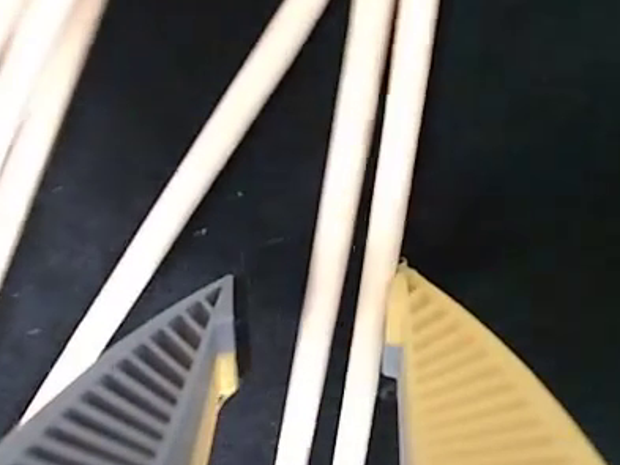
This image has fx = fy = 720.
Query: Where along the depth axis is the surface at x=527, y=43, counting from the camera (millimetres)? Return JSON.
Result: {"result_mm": 111}
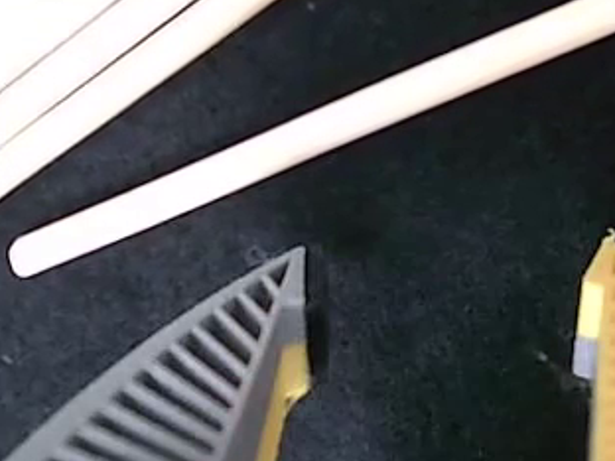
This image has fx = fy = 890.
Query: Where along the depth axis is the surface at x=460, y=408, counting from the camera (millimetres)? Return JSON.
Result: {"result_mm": 140}
